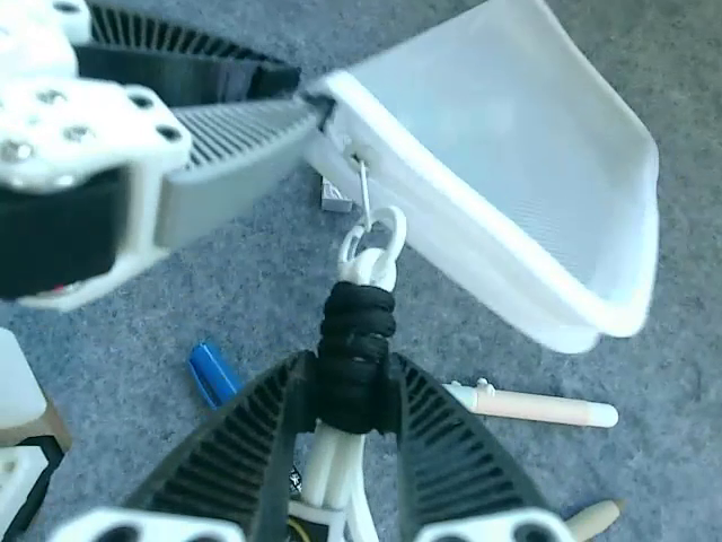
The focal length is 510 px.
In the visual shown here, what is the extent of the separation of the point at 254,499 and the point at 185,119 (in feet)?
0.316

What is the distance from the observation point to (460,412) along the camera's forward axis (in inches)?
4.10

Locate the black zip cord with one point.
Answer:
(359, 340)

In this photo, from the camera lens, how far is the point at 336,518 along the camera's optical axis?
0.400 feet

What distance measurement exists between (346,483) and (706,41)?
0.400m

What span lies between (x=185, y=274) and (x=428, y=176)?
152 millimetres

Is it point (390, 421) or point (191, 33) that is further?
point (191, 33)

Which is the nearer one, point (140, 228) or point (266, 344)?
point (140, 228)

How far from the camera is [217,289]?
10.09 inches

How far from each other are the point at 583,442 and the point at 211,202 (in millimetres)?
218

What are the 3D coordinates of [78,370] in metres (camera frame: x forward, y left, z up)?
(0.236, 0.137, -0.046)

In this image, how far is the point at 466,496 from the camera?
82 millimetres

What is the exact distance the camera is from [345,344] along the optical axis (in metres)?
0.124

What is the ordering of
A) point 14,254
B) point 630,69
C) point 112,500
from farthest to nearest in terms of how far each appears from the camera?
1. point 630,69
2. point 112,500
3. point 14,254

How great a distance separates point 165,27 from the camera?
0.502ft

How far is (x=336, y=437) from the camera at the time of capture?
0.124m

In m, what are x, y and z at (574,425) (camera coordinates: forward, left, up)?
(0.251, -0.098, -0.075)

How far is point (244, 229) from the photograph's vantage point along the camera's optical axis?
10.61 inches
